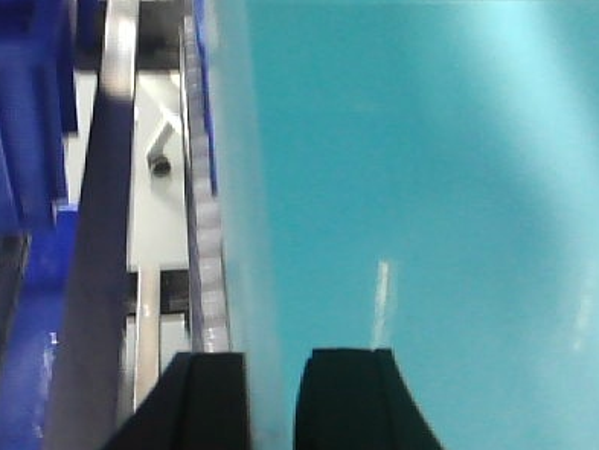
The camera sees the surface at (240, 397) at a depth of 10.4 cm.
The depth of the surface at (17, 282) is 57.0 cm.
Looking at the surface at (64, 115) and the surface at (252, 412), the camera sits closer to the surface at (252, 412).
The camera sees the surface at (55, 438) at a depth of 42.5 cm.
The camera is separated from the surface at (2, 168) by 53.8 cm.
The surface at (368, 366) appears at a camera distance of 11.0 cm.
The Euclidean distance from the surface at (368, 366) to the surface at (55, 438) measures 36.1 cm.
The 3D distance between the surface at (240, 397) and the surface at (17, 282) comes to 50.9 cm.
